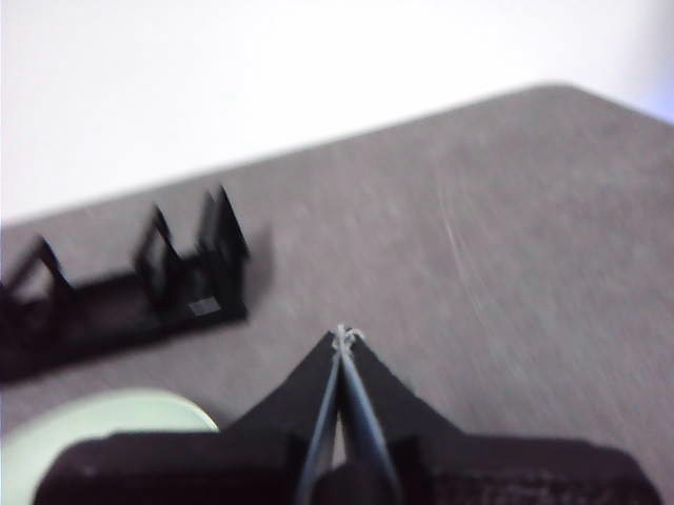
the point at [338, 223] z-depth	524mm
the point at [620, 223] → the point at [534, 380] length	199mm
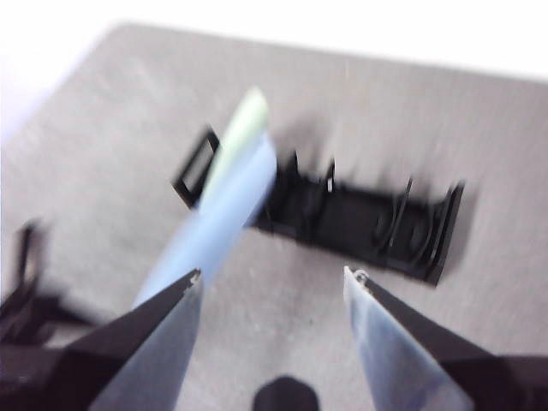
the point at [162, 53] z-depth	891mm
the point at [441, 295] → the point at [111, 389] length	510mm
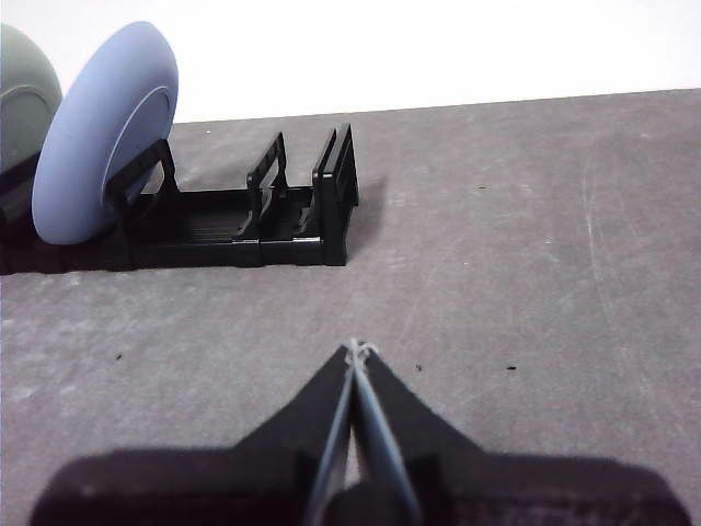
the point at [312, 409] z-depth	92mm
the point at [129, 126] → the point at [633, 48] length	632mm
